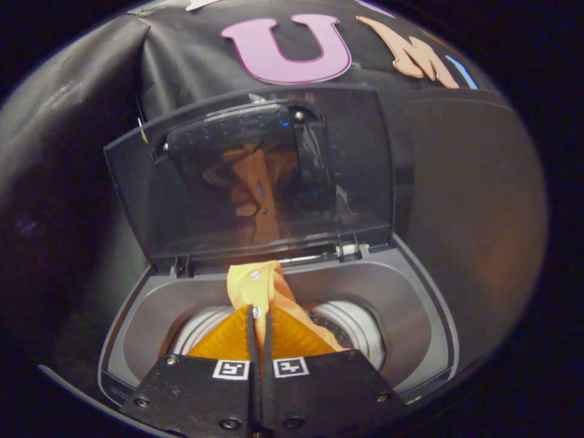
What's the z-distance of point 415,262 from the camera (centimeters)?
about 18.9 cm

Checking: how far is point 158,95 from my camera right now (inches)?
about 11.9 in

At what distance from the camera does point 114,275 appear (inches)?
about 9.3 in

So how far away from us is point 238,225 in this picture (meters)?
about 0.239 m

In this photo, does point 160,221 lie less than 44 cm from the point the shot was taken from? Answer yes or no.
yes

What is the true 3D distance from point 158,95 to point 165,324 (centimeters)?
about 54.2 cm

